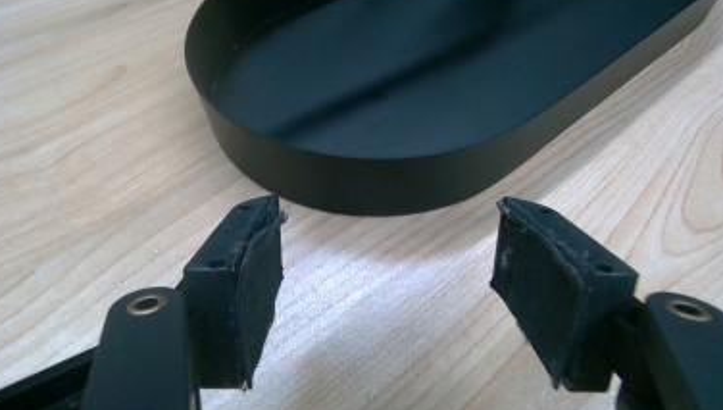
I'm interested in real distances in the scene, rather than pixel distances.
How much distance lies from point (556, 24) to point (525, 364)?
0.579ft

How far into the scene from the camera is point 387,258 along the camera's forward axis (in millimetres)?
138

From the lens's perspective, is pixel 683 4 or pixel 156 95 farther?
pixel 683 4

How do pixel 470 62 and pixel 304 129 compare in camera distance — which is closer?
pixel 304 129

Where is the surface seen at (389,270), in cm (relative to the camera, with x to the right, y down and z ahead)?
(0.9, 2.1, 13.6)

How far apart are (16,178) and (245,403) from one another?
13.0cm

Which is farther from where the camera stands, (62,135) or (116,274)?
(62,135)

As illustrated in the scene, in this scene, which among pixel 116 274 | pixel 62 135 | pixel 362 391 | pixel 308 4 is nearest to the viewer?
pixel 362 391

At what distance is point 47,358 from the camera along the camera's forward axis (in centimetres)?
11.8

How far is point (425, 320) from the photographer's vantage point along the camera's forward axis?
4.95 inches

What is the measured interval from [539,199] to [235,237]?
11.4 cm

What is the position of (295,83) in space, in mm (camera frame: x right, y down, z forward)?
(-30, -55, 188)

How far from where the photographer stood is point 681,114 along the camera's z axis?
0.18 m

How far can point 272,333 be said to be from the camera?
12.3 centimetres

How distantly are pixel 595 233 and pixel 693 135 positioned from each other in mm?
70

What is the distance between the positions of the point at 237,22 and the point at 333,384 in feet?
0.55

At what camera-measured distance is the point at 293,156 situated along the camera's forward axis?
128 mm

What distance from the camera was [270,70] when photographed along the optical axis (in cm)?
19.3

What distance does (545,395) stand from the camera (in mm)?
114

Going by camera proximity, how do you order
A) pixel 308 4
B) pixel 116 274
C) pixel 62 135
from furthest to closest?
pixel 308 4 → pixel 62 135 → pixel 116 274

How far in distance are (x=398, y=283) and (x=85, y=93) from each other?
0.17m

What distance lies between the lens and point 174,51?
8.04 inches

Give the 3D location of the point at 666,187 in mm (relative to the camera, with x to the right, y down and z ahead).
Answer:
(111, -6, 154)
